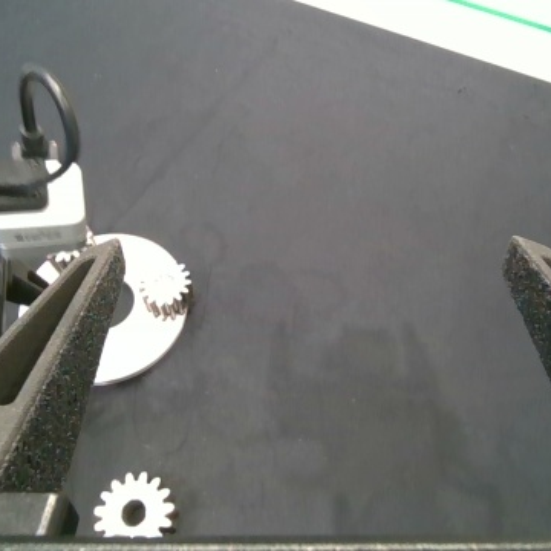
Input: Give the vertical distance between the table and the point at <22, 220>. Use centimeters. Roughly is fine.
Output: It's 18 cm up.
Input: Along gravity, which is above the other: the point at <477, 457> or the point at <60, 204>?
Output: It's the point at <60, 204>.
